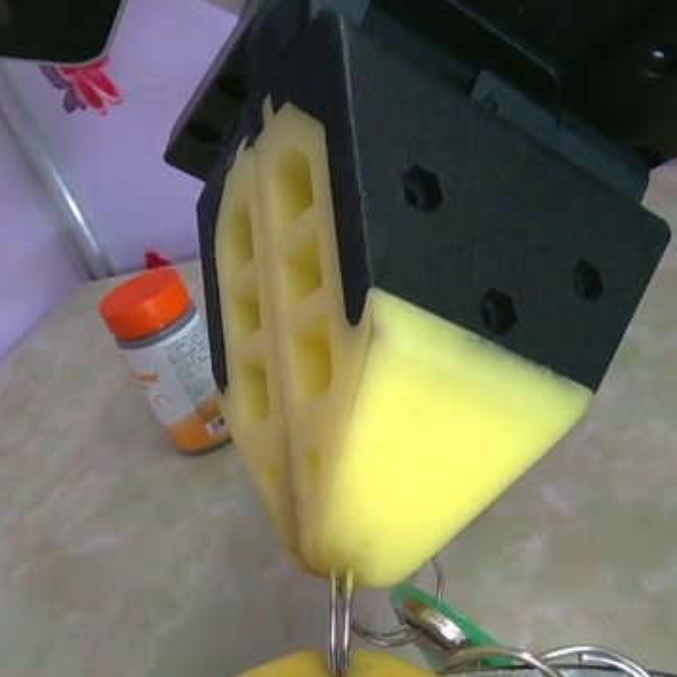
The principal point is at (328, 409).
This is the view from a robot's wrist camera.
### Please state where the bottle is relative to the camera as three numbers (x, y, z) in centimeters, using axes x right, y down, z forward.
(-9.8, -4.8, 42.9)

